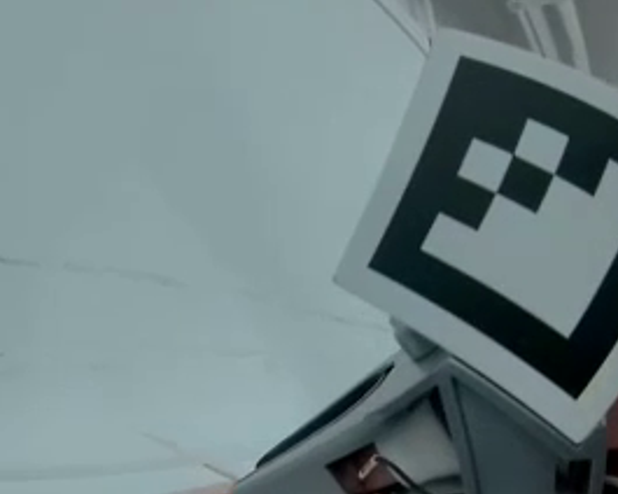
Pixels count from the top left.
### Compare the depth of the surface at (x=362, y=161) and the surface at (x=54, y=276); which is closer to the camera? Answer in JSON.
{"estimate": "surface at (x=54, y=276)"}

### How far off is the surface at (x=339, y=448) from whoever took this picture in cm? Answer in JSON.
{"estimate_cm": 9.6}

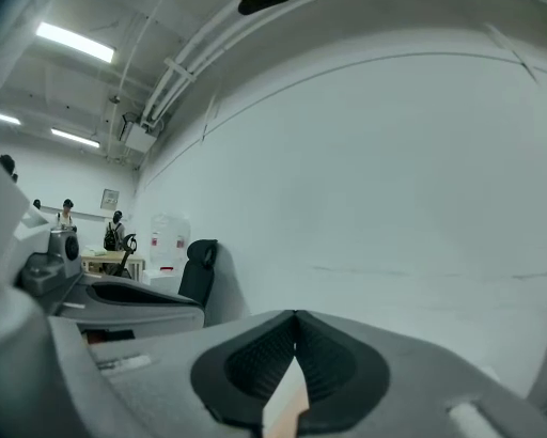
### Compare the depth of the surface at (x=383, y=151) and the surface at (x=201, y=232); which is closer to the camera? Answer in JSON.
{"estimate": "surface at (x=383, y=151)"}

### How far off is the surface at (x=269, y=88) from whoever took this picture in cm? Answer in JSON.
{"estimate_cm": 101.5}

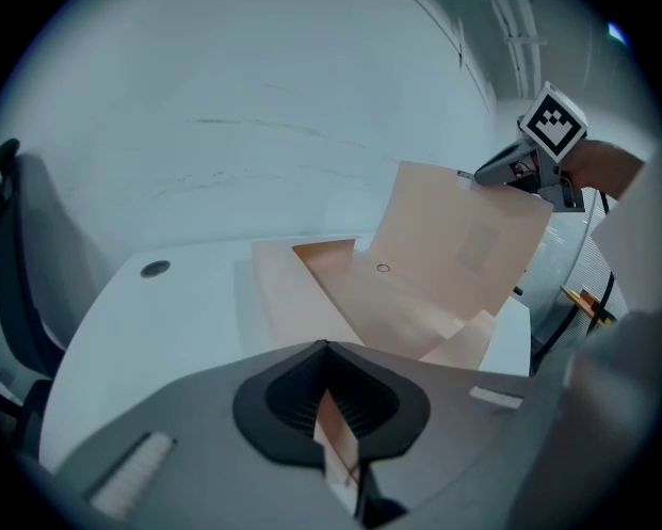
### Compare the depth of the surface at (x=353, y=225) and the surface at (x=375, y=295); which is closer to the camera? Answer in JSON.
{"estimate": "surface at (x=375, y=295)"}

### How far off is the surface at (x=277, y=131) from whoever took this picture in cm? Answer in JSON.
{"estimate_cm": 33.2}

